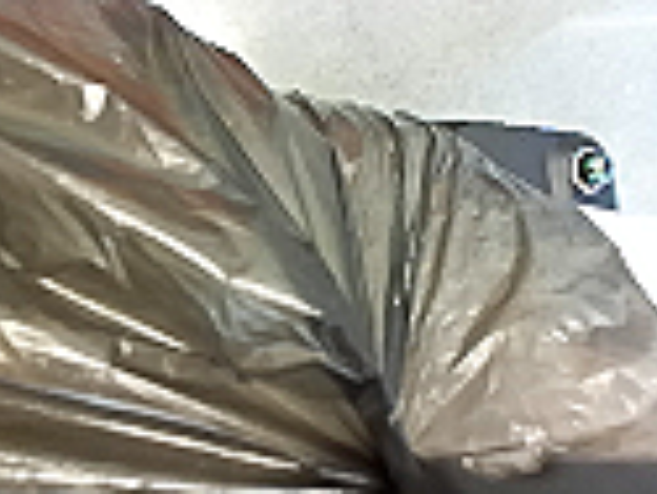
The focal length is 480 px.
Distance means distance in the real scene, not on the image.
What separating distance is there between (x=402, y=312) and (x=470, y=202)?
4.3 centimetres

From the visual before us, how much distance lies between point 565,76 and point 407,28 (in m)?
0.388

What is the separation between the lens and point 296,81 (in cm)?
81.9

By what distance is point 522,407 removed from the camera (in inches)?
4.97

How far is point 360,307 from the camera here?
0.128 meters

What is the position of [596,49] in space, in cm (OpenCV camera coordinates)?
(58.0, -43.0, 109.9)

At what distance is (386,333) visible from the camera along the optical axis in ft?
0.424

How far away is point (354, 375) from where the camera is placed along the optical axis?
0.123 metres

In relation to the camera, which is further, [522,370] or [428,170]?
[428,170]

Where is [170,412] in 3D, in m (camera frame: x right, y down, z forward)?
(-0.041, 0.043, 0.120)

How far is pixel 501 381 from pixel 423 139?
7.9 cm

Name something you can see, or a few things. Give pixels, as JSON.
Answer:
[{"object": "trash bag", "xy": [113, 249]}]

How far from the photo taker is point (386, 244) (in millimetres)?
139

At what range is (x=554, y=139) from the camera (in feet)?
2.037

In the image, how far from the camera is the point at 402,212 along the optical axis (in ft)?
0.474

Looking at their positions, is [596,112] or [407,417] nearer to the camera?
[407,417]

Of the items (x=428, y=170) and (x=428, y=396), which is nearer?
(x=428, y=396)

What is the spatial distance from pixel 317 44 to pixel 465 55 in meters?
0.312
